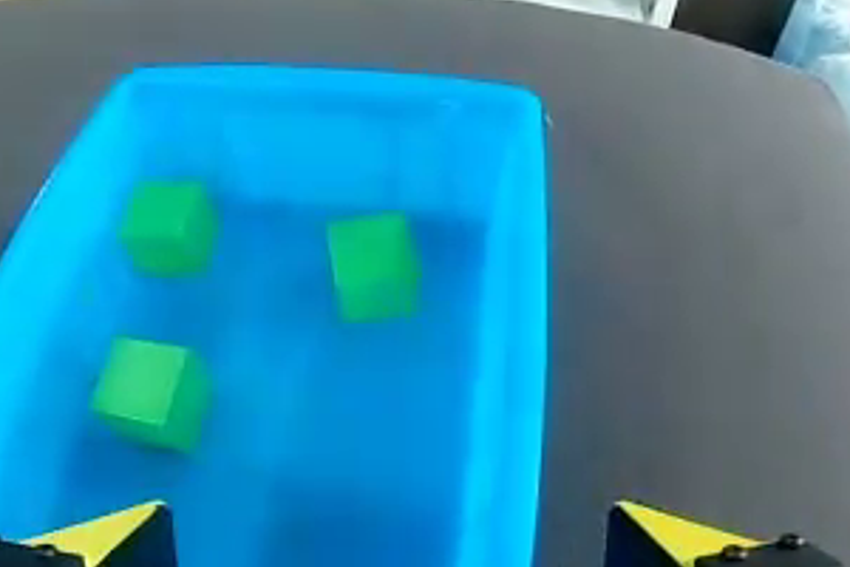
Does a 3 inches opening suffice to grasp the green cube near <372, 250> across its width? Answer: yes
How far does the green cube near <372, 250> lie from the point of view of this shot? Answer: around 21.4 centimetres
